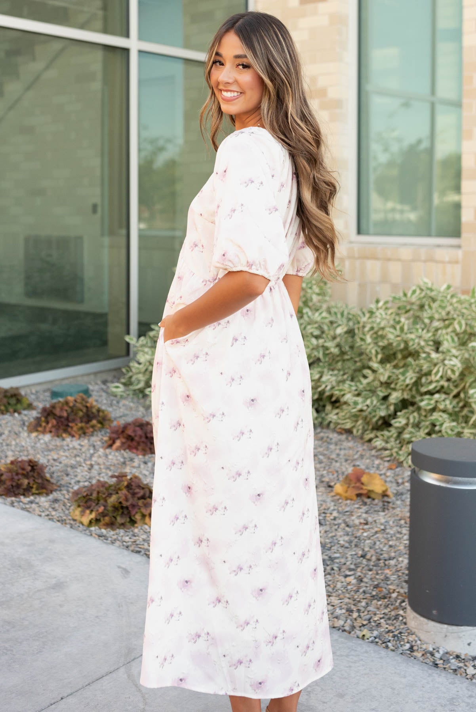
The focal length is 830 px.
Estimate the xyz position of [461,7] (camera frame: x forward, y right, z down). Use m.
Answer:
(5.88, 1.59, -2.48)

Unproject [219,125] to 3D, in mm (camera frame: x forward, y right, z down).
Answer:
(2104, -47, -585)

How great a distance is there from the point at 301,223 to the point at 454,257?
401 cm

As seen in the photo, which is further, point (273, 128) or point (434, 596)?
point (434, 596)

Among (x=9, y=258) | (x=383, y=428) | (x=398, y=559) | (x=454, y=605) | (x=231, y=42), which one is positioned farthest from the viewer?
(x=9, y=258)

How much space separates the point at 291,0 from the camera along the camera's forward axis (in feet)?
21.7

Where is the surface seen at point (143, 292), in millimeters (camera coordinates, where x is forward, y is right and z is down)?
(7117, -816, -550)

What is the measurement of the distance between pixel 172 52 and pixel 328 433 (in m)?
3.66

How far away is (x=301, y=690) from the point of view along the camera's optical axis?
7.07 ft

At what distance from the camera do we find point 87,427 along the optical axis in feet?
17.3

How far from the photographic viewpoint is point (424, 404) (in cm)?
464

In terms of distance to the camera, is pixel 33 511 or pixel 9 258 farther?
pixel 9 258

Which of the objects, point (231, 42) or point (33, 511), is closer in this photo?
point (231, 42)

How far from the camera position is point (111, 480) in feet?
14.4

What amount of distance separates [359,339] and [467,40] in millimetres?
2246

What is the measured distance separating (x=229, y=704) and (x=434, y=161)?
4770 millimetres

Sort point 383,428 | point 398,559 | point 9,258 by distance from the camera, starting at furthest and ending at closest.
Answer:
point 9,258
point 383,428
point 398,559

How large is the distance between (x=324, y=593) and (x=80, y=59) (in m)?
5.38

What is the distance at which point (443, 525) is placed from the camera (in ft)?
8.36

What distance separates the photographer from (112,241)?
6875mm

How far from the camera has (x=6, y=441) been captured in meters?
5.08

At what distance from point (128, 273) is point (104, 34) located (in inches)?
75.1

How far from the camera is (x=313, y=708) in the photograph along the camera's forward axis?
7.62 ft
